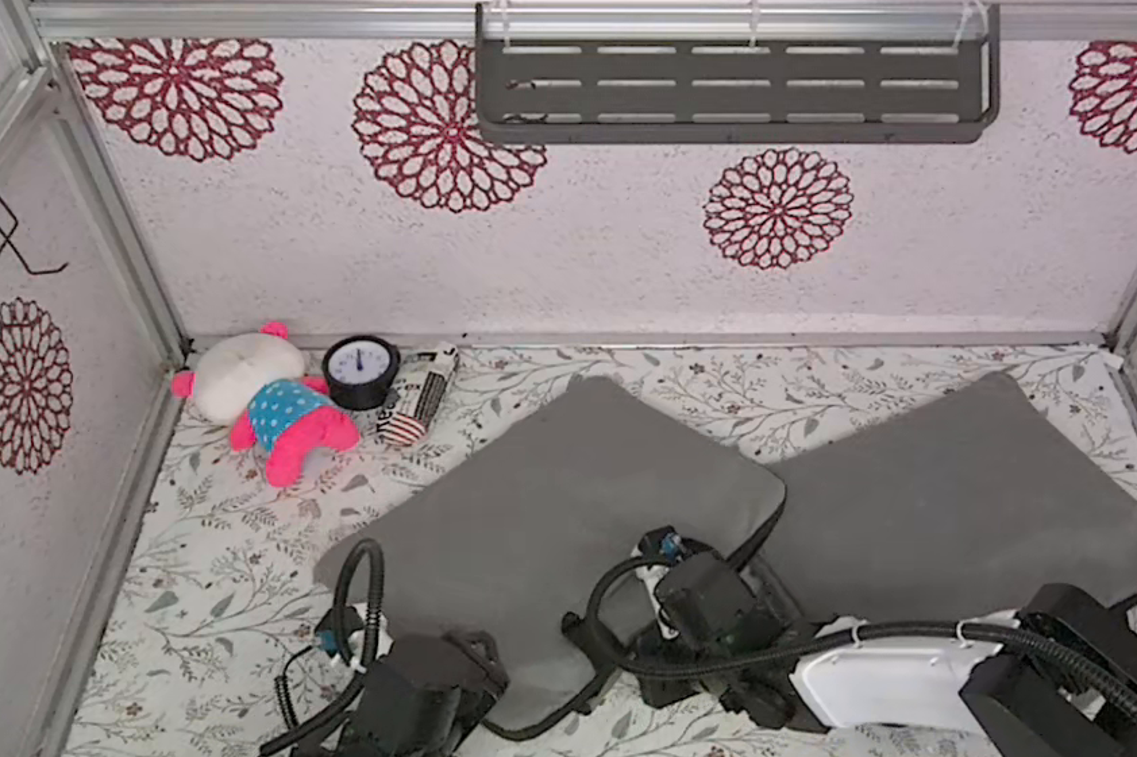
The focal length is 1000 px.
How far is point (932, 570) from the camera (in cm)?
99.8
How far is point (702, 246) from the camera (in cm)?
119.4
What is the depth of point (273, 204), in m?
1.119
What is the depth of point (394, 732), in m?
0.653
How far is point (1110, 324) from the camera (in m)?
1.269
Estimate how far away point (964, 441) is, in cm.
112.1
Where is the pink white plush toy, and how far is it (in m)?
(262, 383), 1.099 m
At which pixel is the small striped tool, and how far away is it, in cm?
(417, 404), 112.8 cm
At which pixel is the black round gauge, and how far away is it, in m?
(361, 374), 1.168 m
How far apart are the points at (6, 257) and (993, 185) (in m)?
0.988
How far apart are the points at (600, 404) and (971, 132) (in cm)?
48.1
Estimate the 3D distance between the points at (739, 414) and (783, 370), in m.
0.095
